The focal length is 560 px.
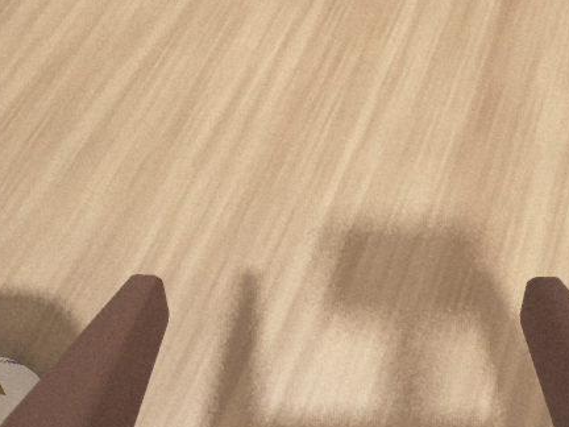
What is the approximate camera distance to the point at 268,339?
23.0 cm

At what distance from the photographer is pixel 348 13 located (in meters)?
0.281

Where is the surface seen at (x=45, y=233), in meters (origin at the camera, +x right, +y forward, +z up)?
(-0.104, 0.257, -0.008)

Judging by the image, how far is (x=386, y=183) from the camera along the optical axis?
247mm

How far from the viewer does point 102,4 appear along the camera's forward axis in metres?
0.299

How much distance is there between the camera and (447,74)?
0.861ft

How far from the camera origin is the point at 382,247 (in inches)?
9.35

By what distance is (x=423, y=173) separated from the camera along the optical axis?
24.7 cm

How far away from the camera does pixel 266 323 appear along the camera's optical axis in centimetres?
23.3

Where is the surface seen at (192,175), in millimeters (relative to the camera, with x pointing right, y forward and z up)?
(-41, 259, 18)

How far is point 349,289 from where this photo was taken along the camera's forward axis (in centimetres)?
23.3
